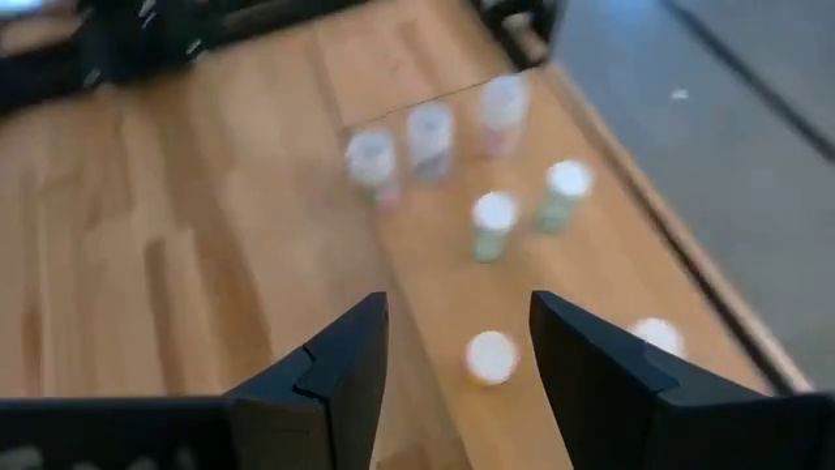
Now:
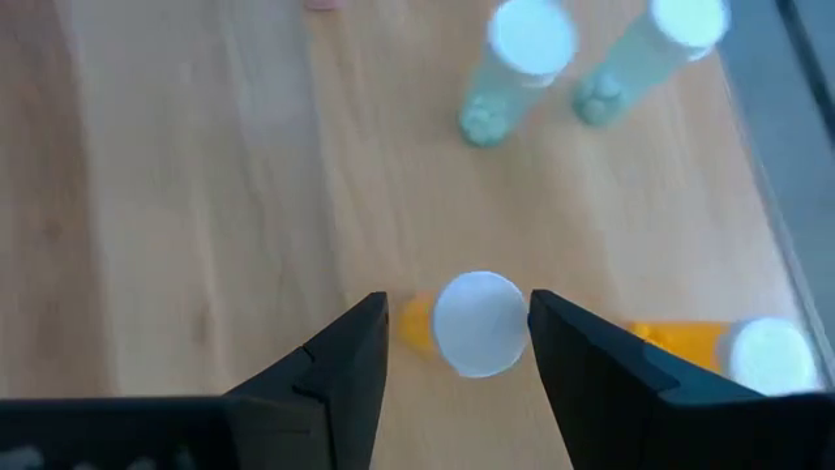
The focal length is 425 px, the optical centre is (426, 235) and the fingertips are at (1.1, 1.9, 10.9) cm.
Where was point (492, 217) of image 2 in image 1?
[502, 300]
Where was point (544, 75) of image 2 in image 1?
[506, 223]
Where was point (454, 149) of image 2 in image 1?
[473, 267]
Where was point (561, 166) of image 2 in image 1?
[537, 261]
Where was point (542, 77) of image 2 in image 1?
[505, 228]
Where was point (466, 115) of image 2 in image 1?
[475, 248]
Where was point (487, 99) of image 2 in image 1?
[483, 239]
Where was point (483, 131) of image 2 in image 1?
[486, 254]
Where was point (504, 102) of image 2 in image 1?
[492, 239]
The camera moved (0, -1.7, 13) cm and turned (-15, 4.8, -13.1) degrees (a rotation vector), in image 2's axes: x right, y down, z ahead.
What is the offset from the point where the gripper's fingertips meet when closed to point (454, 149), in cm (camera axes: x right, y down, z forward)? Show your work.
Match in image 1: (473, 267)
Lens distortion: small
Corrected for the turn = (473, 267) rotated by (15, -4.8, 13.1) degrees = (442, 162)
Parallax in y = 162 - 149 = 13 px
Pixels from centre = 162 - 235 = -73 px
Depth = (focal length · move down - pixels from centre · move ahead) / parallax = (425 · (-1.7) - (-73) · 13) / 13 = (-722.5 - (-949)) / 13 = 226.5 / 13 = 17.4 cm
Right of the camera = (x - centre x) · depth / focal length = (454 - 426) · 17.4 / 425 = 1.1 cm
Down from the camera = (y - centre y) · depth / focal length = (149 - 235) · 17.4 / 425 = -3.5 cm
From the fingertips = (right, down, depth) - fingertips = (1.1, -3.5, 17.4) - (1.1, 1.9, 10.9) = (0.0, -5.4, 6.5) cm
Is that point where the fingertips would close? no
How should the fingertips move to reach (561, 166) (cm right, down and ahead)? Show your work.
Match in image 1: (537, 261)
Lens distortion: small
Corrected for the turn = (537, 261) rotated by (15, -4.8, 13.1) degrees = (505, 171)
Parallax in x = 505 - 561 = -56 px
Pixels from centre = 505 - 426 = 79 px
Depth = (focal length · move right - pixels from centre · move ahead) / parallax = (425 · 0 - 79 · 13) / (-56) = (0 - 1027) / (-56) = -1027 / (-56) = 18.3 cm
Right of the camera = (x - centre x) · depth / focal length = (561 - 426) · 18.3 / 425 = 5.8 cm
Down from the camera = (y - centre y) · depth / focal length = (166 - 235) · 18.3 / 425 = -3.0 cm
From the fingertips = (right, down, depth) - fingertips = (5.8, -3.0, 18.3) - (1.1, 1.9, 10.9) = (4.7, -4.9, 7.4) cm
Is that point where the fingertips would close? no
